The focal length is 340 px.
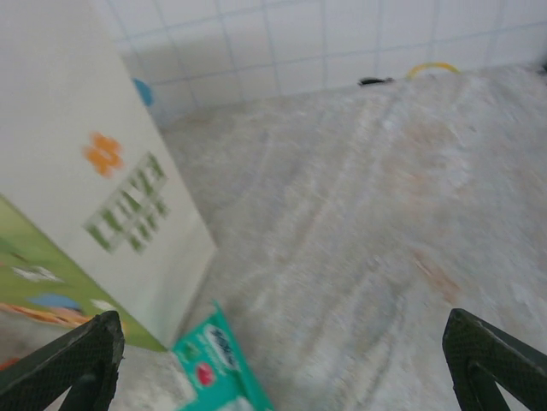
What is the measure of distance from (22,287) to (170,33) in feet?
1.254

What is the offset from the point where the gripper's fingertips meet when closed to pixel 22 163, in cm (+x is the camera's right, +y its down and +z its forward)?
(-12.3, -5.5, 6.2)

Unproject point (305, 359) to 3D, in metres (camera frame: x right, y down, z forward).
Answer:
(0.023, 0.120, 0.262)

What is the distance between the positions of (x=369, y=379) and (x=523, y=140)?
0.981ft

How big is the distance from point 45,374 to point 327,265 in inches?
10.28

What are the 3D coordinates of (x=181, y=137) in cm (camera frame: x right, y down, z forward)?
(-13.7, -9.8, 48.0)

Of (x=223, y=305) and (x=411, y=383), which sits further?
(x=223, y=305)

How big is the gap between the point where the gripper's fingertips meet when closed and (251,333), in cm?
20.3

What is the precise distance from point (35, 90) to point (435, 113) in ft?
1.322

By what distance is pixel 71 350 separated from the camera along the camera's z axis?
0.072 m

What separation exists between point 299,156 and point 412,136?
13.4cm

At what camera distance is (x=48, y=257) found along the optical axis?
18.3 cm

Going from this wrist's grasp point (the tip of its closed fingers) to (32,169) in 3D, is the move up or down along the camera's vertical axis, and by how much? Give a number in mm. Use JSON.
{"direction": "up", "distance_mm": 53}

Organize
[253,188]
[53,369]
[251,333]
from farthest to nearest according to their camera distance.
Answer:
[253,188], [251,333], [53,369]

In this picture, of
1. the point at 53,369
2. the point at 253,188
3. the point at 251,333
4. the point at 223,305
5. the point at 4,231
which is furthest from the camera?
the point at 253,188

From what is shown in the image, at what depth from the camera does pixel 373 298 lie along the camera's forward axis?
0.921 feet

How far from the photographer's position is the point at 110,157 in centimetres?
20.5

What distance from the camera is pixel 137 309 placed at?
23.7cm

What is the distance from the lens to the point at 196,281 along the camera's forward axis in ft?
1.031

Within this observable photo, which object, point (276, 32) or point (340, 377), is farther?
point (276, 32)

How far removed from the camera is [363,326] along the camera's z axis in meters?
0.268

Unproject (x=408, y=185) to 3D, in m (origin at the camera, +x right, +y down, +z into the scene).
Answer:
(0.138, -0.021, 0.347)

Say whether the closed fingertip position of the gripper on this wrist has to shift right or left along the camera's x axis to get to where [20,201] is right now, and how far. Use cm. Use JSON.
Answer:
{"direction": "left", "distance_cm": 12.3}

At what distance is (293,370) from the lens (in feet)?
0.846

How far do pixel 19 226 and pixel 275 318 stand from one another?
0.645ft

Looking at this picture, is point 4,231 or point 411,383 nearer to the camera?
point 4,231

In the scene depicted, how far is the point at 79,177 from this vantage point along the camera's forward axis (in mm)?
187
